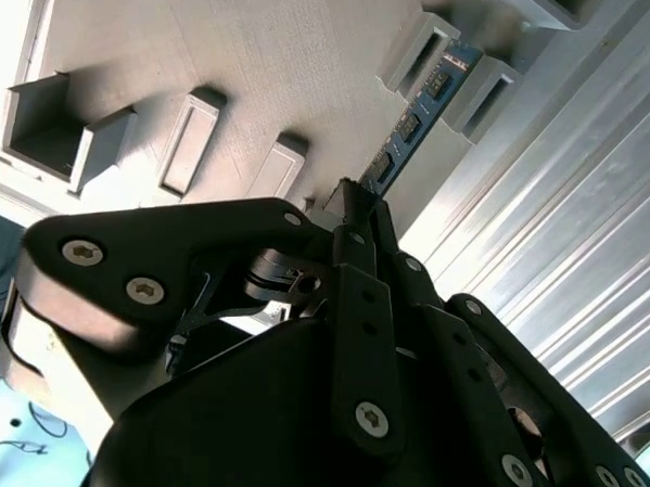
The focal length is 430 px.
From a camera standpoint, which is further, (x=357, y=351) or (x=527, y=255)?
(x=527, y=255)

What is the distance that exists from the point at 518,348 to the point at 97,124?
7.57 inches

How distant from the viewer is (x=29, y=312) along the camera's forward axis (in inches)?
2.95

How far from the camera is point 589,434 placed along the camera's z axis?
9.3 cm

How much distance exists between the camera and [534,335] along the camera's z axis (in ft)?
0.960

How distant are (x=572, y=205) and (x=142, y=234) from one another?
0.781 feet

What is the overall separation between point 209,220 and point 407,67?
0.127 m

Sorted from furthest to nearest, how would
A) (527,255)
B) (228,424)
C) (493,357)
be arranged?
(527,255)
(493,357)
(228,424)

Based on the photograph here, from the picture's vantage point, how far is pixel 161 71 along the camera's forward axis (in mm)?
209

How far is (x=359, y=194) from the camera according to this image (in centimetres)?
15.6

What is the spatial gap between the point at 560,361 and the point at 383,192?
0.754ft

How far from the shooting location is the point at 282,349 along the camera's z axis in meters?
0.080

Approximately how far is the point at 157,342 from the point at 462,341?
0.210 ft

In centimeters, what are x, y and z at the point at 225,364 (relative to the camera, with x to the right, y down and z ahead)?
(-1.7, 2.0, 7.2)

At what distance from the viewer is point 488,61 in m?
0.188

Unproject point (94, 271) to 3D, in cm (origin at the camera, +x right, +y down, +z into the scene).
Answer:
(-4.0, 0.5, 7.4)

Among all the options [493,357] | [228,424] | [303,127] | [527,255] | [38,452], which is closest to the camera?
[228,424]

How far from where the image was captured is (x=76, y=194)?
0.255 metres

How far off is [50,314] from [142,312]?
0.017m

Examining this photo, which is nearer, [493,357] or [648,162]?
[493,357]

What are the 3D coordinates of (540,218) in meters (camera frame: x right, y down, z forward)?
(0.126, -0.015, 0.248)

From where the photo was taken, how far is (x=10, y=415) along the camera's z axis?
1.441m

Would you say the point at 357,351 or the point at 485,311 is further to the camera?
the point at 485,311
